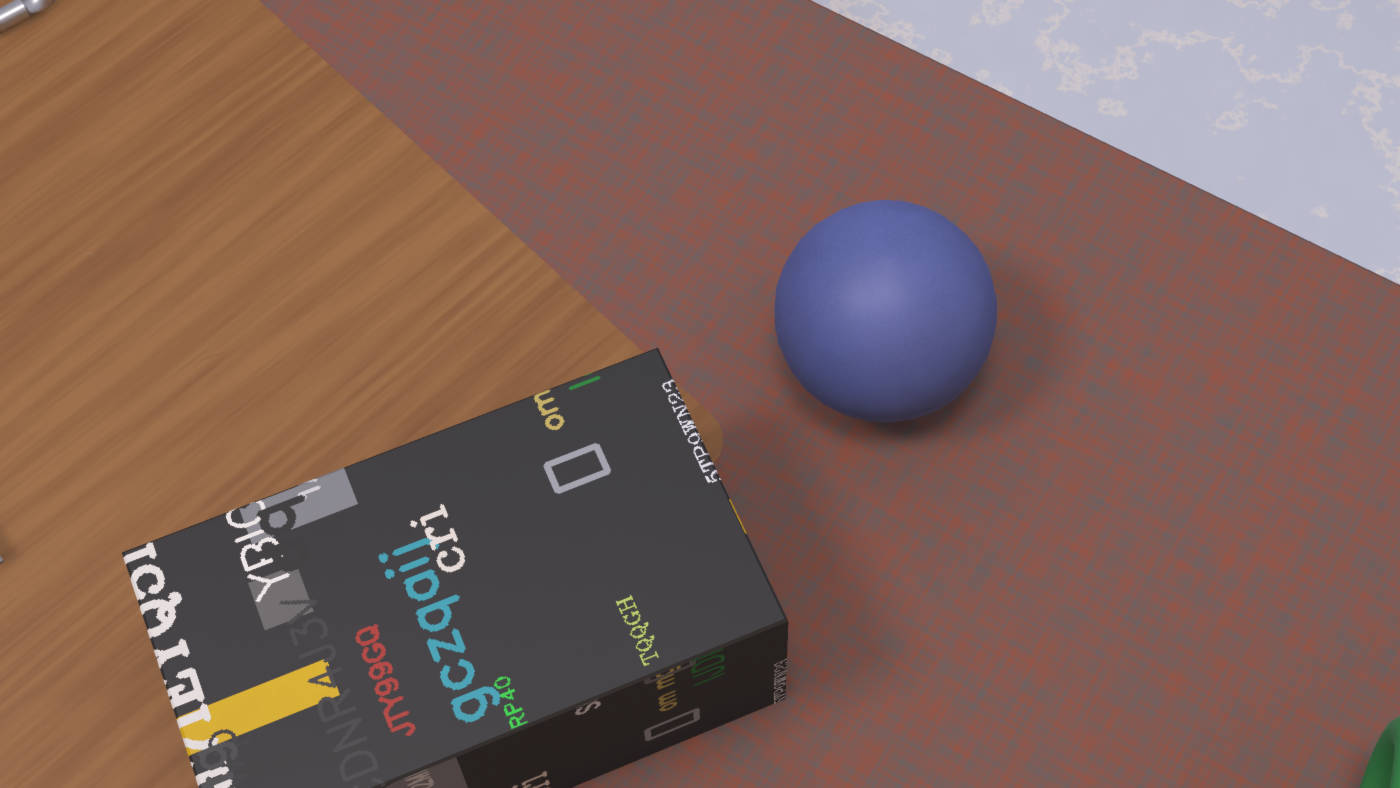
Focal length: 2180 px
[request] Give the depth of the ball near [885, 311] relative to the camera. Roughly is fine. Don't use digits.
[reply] Sixty-two centimetres
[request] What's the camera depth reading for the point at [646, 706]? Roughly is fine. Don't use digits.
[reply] Fifty-nine centimetres
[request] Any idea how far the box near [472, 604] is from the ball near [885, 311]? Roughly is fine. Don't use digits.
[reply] Fourteen centimetres
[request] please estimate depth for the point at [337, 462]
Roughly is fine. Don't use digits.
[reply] Sixty-seven centimetres
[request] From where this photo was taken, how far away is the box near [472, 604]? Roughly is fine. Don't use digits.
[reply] Fifty-eight centimetres
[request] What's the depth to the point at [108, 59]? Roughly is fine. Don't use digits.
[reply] Seventy-five centimetres
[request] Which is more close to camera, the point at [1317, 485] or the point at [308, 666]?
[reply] The point at [308, 666]
